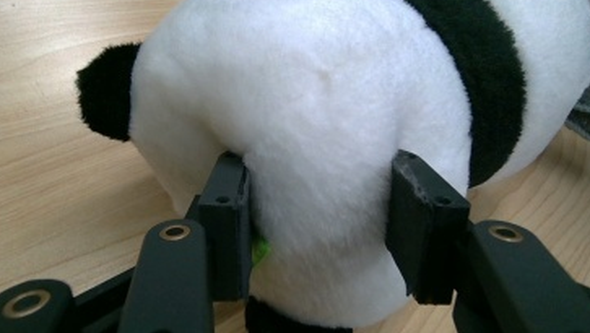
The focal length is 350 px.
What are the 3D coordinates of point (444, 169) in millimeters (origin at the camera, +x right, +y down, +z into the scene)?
(44, 1, 106)

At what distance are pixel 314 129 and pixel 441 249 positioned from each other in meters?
0.038

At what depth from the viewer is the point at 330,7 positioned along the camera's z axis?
9.2 cm

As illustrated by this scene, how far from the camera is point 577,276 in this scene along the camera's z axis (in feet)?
0.771

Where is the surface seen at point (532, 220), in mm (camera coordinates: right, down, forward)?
(169, 38, 256)

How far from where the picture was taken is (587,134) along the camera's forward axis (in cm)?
27.9

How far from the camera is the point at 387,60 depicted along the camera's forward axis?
0.304ft

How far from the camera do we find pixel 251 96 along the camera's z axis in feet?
0.280

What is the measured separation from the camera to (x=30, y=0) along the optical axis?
0.228 metres

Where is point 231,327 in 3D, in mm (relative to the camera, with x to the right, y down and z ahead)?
(-27, 68, 146)

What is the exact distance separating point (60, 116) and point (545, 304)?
212 mm

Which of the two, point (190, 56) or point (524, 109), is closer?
point (190, 56)

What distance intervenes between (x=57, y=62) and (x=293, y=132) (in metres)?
0.192

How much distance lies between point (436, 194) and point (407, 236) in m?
0.013

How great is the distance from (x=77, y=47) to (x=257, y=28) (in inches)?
7.31

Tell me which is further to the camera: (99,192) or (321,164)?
(99,192)

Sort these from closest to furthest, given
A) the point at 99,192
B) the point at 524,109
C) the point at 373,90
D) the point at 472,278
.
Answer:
1. the point at 472,278
2. the point at 373,90
3. the point at 524,109
4. the point at 99,192

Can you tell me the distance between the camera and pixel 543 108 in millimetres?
147

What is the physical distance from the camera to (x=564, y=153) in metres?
0.333

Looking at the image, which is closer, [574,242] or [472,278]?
[472,278]

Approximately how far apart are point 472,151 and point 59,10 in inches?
10.41

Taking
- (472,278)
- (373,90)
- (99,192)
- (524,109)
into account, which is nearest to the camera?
(472,278)

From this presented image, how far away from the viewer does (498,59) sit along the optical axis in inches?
4.61
